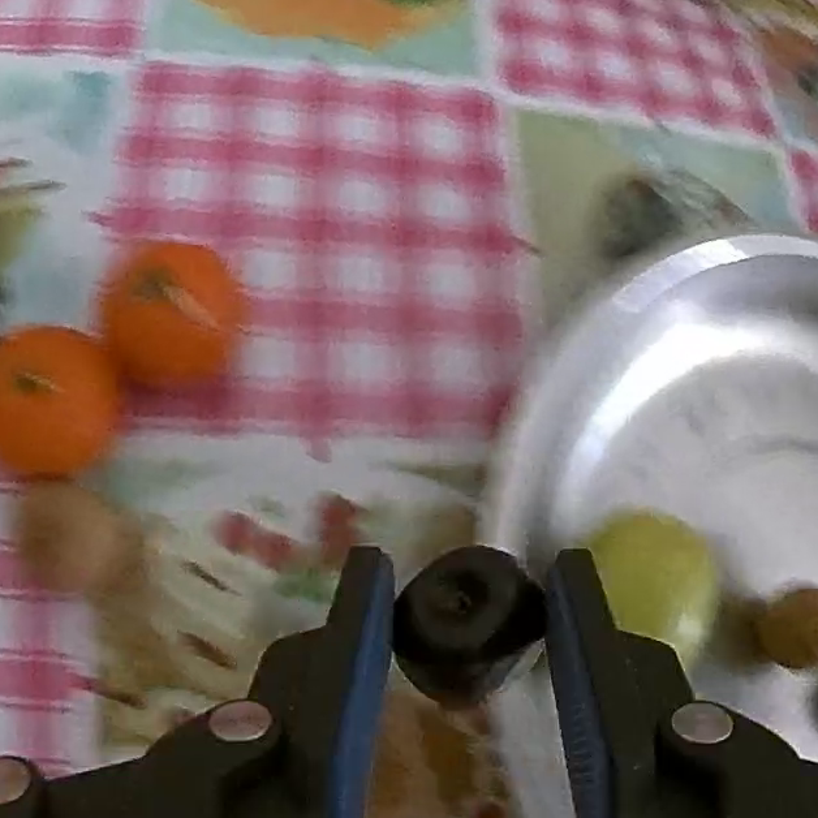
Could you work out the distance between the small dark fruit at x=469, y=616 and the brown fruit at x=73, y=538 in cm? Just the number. 9.5
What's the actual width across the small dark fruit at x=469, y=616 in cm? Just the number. 2.5
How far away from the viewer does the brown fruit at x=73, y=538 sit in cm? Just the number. 15.8
